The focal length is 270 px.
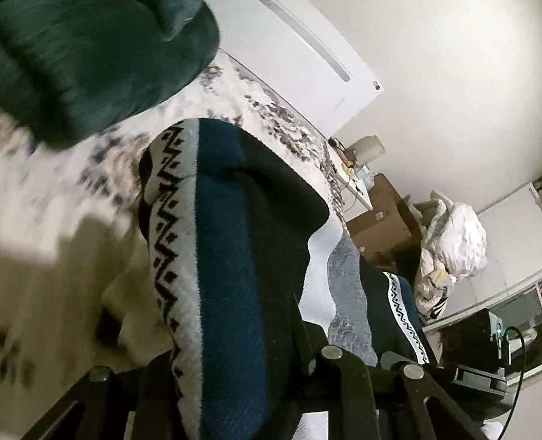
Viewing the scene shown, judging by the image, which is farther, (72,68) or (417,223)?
(417,223)

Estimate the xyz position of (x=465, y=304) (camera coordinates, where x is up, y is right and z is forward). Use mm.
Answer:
(-739, 1793, 1895)

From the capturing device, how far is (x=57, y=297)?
0.796 ft

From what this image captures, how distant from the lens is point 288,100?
51.18 inches

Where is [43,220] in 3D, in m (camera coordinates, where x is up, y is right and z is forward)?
(0.003, -0.300, 0.264)

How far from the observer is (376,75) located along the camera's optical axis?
125.4cm

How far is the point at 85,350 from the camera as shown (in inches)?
9.45

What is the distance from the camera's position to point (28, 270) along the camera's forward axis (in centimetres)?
22.4

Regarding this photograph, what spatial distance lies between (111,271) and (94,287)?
0.115 ft

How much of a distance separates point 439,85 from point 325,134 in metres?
0.82

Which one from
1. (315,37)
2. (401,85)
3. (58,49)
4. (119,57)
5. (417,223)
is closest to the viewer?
(58,49)

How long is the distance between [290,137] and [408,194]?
143.5 centimetres

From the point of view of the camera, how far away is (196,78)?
73.2 centimetres

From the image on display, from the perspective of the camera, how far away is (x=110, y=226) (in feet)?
1.13

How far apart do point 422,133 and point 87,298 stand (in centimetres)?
190.6

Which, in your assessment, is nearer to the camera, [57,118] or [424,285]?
[57,118]

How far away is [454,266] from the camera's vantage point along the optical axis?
1.44 metres
